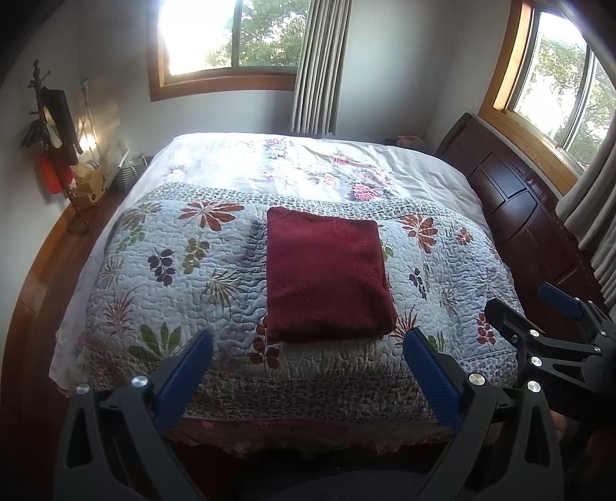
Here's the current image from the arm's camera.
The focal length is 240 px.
* **true width of the dark red garment at (327,278):** 23.3 centimetres
* **deeper of the grey curtain at (320,66) and the dark red garment at (327,278):** the grey curtain
* **proximity winner the flowered quilt at (154,270) vs the bed at (424,170):** the flowered quilt
